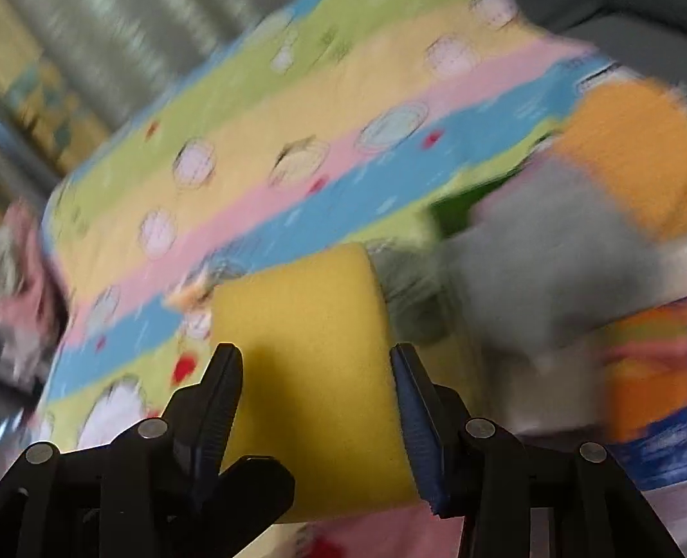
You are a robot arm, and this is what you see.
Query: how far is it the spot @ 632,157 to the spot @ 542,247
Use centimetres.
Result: 9 cm
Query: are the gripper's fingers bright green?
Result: no, they're black
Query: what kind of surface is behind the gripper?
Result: it's a colourful striped fabric, like a bedsheet or blanket, with little printed shapes on it.
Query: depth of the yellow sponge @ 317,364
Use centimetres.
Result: 11 cm
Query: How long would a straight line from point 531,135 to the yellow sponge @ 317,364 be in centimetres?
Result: 36 cm
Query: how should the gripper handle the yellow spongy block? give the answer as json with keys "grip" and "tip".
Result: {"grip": "gentle, from two opposite sides", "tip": "it looks soft, so don't squeeze more than needed to hold it"}
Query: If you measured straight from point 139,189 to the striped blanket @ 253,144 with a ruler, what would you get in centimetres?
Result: 22 cm
